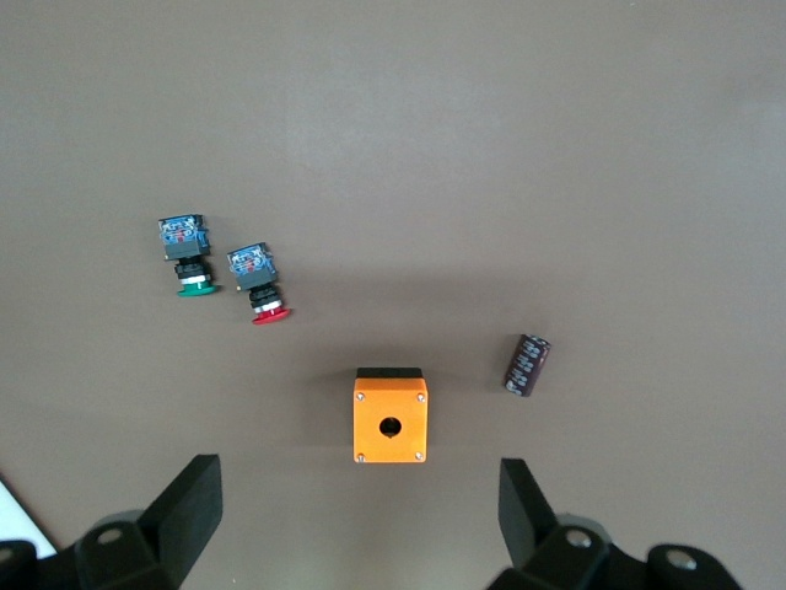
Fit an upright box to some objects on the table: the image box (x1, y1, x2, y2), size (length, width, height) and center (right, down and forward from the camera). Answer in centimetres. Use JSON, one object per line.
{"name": "orange box", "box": [354, 369, 429, 463], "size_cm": [7.8, 7.2, 6.3], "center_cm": [-0.3, 11.9, 49.7]}
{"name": "black cylindrical capacitor", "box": [504, 334, 551, 397], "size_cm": [6.5, 2.7, 2.8], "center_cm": [14.2, 7.4, 51.0]}

